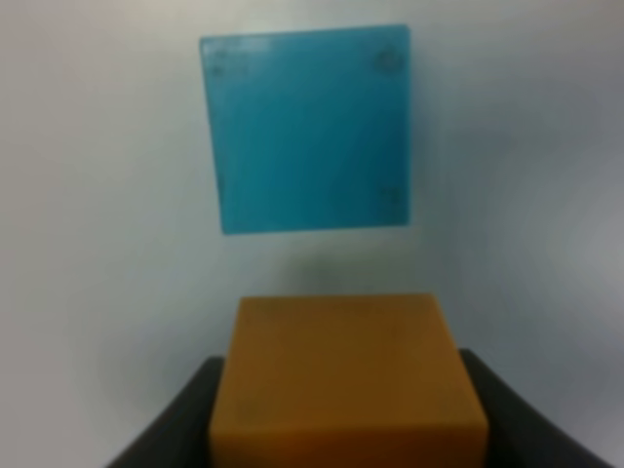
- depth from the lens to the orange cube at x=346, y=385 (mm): 99
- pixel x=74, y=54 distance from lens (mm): 152
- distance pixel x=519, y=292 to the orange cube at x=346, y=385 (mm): 97
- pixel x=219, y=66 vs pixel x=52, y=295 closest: pixel x=219, y=66
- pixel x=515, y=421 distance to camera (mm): 92
